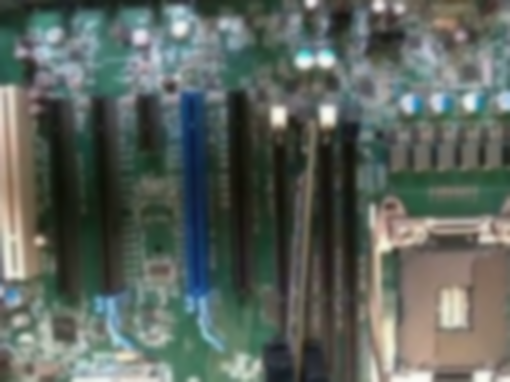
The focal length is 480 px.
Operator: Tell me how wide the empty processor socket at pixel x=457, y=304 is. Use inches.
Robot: Approx. 1.9 inches
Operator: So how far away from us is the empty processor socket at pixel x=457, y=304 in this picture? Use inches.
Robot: Approx. 8.6 inches
